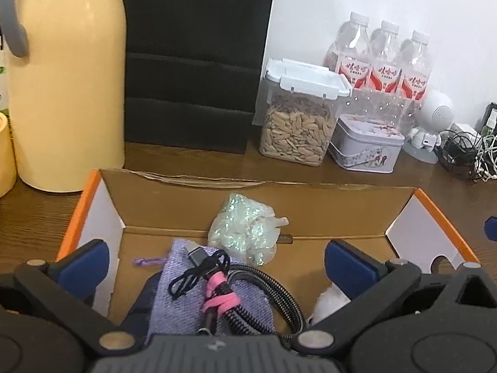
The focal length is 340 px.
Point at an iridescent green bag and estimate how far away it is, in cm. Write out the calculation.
Pixel: (242, 224)
Opposite edges: (216, 216), (276, 243)
Size in pixels = sqrt((276 - 216)^2 + (243 - 216)^2) = 66 px
Physical size: about 5.6 cm
Depth = focal length * physical size / size in pixels = 340 * 5.6 / 66 = 28.8 cm
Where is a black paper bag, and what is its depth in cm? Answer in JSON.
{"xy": [197, 36], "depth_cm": 41.7}
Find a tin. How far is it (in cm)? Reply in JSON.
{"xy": [365, 141], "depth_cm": 46.7}
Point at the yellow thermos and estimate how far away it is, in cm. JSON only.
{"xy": [70, 72], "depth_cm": 29.6}
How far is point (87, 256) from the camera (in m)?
0.12
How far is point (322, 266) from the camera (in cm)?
30.7
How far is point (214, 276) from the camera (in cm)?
20.4
